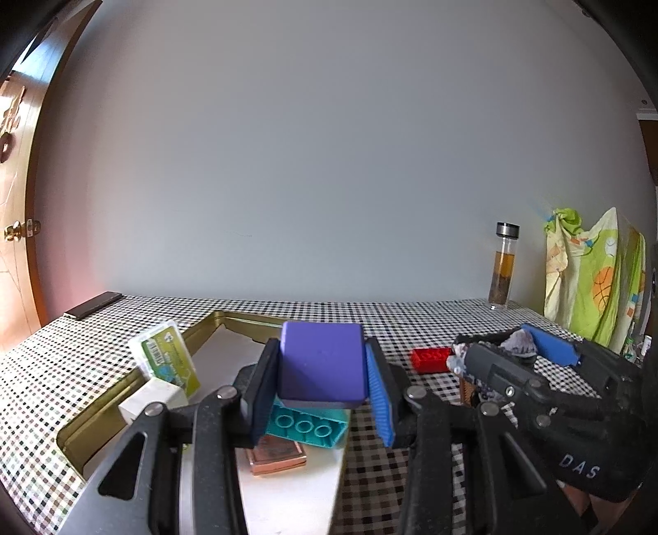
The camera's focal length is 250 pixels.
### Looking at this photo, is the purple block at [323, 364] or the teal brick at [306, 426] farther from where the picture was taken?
The teal brick, I'd say.

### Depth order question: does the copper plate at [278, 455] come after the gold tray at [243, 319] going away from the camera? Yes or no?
No.

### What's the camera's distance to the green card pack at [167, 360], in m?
0.188 meters.

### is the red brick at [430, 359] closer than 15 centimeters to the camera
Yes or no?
No.

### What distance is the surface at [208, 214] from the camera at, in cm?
The depth is 48.7 centimeters.

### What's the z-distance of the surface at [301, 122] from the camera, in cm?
Somewhere near 44.9 centimeters.

